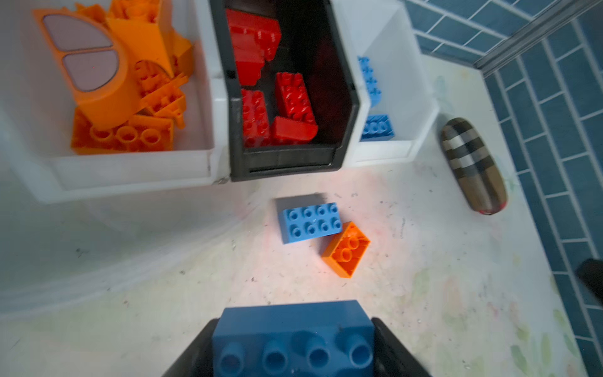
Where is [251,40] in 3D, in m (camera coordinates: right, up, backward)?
(-0.045, 0.156, -0.218)

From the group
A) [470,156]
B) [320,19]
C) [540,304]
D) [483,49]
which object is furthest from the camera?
[483,49]

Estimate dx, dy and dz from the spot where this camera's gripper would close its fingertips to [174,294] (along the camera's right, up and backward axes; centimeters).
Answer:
(-10.0, -2.1, -8.0)

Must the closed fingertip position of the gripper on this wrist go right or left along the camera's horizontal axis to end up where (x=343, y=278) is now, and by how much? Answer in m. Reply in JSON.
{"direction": "right", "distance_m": 0.055}

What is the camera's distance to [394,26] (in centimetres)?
27.0

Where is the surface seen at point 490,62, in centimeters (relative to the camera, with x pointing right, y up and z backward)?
(46.5, 31.1, -50.1)

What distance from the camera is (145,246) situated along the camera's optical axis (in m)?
0.175

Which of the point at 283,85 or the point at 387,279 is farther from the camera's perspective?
the point at 387,279

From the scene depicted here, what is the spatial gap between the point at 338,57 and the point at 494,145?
0.450 metres

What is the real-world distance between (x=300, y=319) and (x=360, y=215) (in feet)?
0.678

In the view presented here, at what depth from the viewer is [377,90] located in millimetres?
294

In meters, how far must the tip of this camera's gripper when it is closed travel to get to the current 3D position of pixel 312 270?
0.135

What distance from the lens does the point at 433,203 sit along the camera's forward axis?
32.9 cm

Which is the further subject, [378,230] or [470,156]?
[470,156]

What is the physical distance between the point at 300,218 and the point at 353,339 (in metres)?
0.143

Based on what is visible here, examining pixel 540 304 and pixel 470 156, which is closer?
pixel 470 156

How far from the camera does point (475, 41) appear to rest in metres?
0.455

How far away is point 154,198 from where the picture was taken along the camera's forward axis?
185 millimetres

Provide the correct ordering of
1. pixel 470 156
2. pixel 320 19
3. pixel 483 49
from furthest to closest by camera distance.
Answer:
pixel 483 49, pixel 470 156, pixel 320 19

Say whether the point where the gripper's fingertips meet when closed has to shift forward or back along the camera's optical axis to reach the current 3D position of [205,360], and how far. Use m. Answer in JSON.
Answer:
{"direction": "back", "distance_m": 0.022}

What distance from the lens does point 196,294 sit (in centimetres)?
18.2

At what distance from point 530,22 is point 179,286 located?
2.482 ft

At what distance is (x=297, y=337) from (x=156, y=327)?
0.151m

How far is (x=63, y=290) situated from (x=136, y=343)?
2.45 inches

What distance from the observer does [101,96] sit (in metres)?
0.136

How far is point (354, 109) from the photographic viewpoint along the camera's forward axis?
19.7 cm

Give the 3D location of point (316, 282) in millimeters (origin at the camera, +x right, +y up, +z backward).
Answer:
(24, -81, -226)
